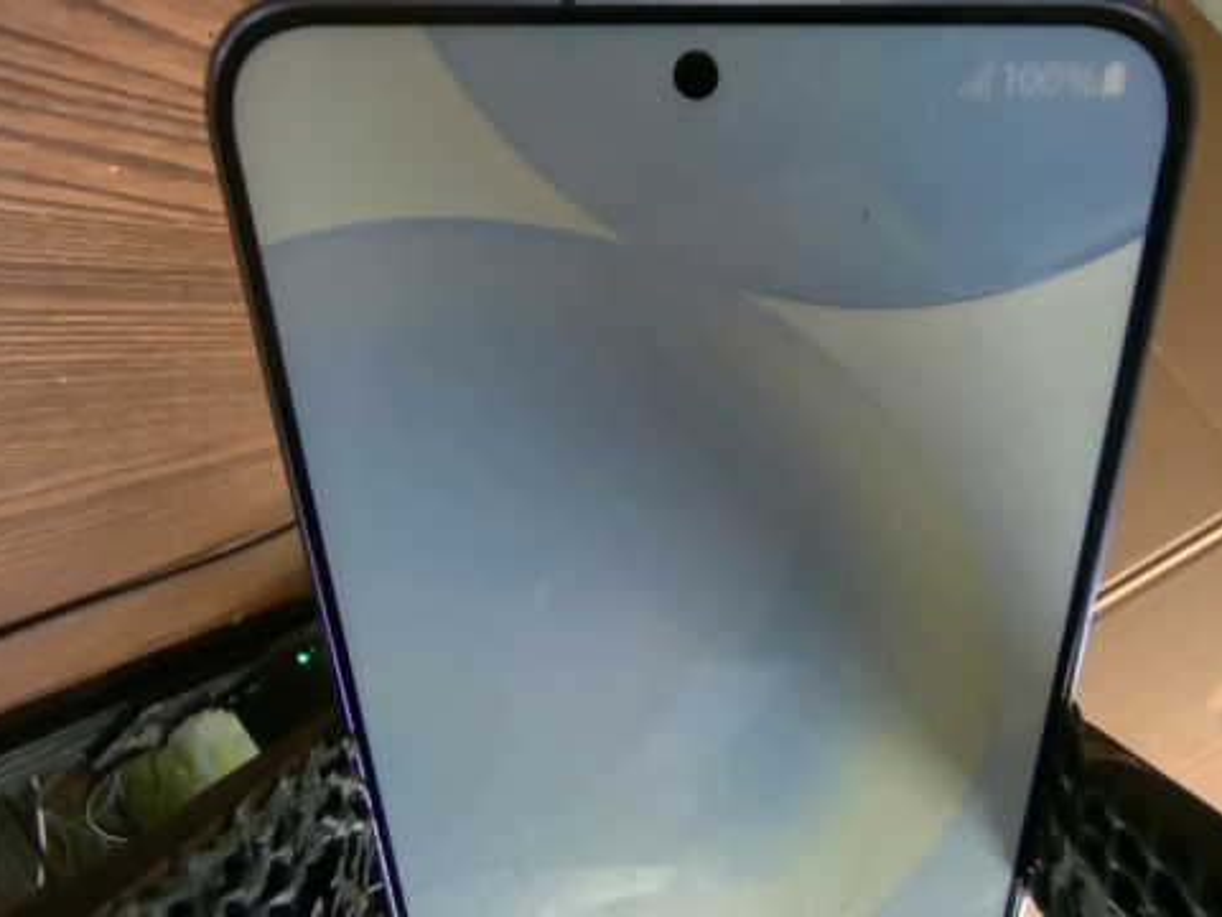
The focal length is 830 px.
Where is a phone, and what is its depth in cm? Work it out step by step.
Pixel: (703, 266)
Opposite edges: (285, 459), (1117, 462)
Span in the image = √((1117 - 285)² + (462 - 459)²) = 832 px
Real span ≈ 7.3 cm
Depth = focal length × real span / span in the image = 830 × 7.3 / 832 = 7.3 cm
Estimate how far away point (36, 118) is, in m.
0.156
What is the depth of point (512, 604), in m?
0.078
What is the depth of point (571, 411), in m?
0.071
